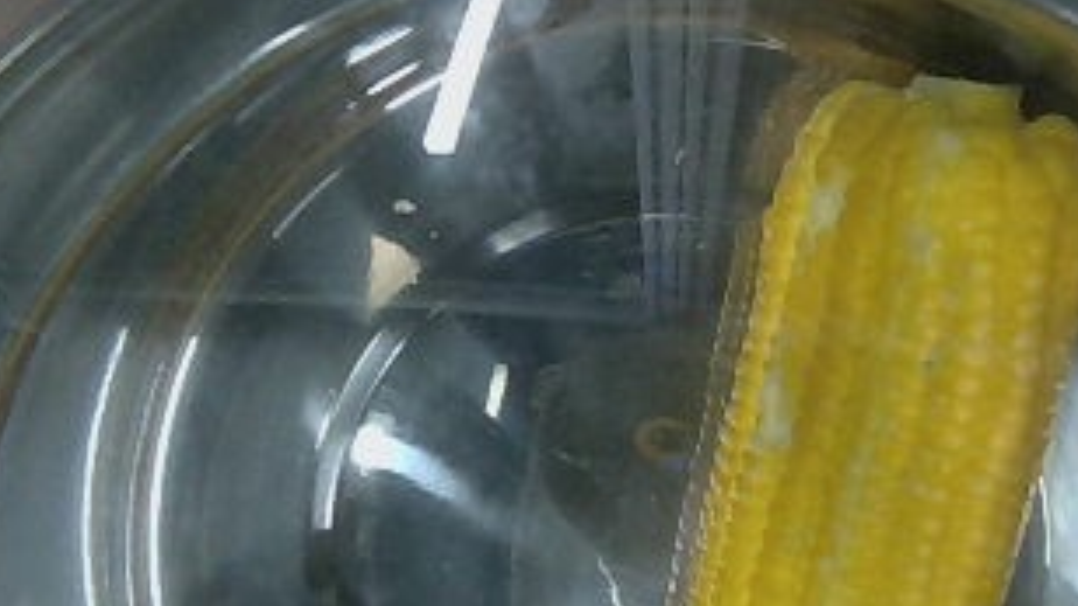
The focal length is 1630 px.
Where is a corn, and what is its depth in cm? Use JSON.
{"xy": [932, 222], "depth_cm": 23.6}
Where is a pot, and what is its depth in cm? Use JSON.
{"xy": [218, 418], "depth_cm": 27.0}
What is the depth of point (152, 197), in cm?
23.2
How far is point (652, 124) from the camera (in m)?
0.266
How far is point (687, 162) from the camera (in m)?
0.274
